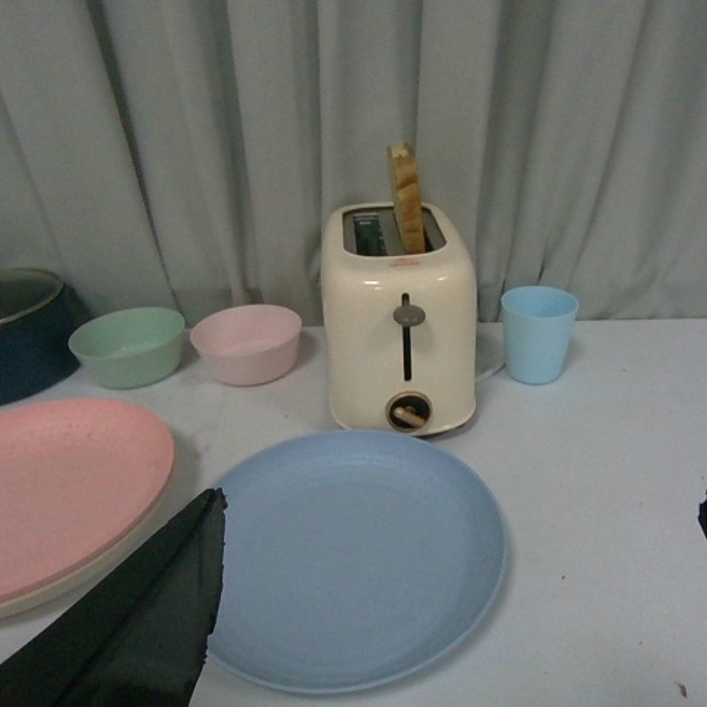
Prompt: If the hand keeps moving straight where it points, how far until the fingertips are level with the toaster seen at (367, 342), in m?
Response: 0.339 m.

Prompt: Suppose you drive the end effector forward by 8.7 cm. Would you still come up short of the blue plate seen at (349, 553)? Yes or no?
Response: Yes.

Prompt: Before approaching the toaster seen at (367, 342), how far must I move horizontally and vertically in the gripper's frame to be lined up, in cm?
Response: 2.9 cm to the left; 15.3 cm down.

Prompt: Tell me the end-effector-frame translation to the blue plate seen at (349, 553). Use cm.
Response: 3.9 cm to the left; 25.6 cm down; 21.5 cm forward.

